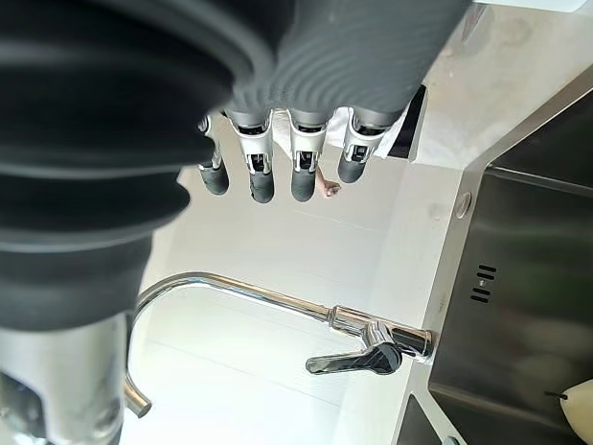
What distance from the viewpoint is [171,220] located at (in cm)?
6.6

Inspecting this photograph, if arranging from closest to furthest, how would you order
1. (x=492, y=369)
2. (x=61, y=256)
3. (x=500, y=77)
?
(x=61, y=256) → (x=492, y=369) → (x=500, y=77)

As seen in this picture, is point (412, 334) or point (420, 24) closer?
point (420, 24)

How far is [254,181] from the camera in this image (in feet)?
0.667

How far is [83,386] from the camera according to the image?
6.2 cm

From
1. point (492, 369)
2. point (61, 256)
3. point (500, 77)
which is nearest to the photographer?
point (61, 256)

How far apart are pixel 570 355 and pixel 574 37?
1.117 ft

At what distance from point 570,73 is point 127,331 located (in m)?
0.409

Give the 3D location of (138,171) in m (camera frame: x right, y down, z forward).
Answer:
(-0.029, -0.009, 0.054)

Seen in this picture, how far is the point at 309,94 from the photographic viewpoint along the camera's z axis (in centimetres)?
8.3

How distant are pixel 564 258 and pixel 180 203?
1.527ft

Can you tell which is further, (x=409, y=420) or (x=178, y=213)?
(x=409, y=420)

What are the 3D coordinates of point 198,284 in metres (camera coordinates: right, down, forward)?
(-0.151, 0.096, 0.452)

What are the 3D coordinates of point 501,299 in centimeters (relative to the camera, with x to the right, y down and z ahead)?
(25.2, 9.6, 37.8)

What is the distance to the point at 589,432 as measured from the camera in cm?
28.6

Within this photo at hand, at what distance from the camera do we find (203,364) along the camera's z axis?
49.10 inches

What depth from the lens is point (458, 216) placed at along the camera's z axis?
43.0 cm

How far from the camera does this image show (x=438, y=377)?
376mm

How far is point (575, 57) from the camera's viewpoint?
11.53 inches

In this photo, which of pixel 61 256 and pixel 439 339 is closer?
pixel 61 256

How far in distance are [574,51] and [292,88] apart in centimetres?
36.0

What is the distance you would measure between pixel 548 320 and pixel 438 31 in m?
0.431
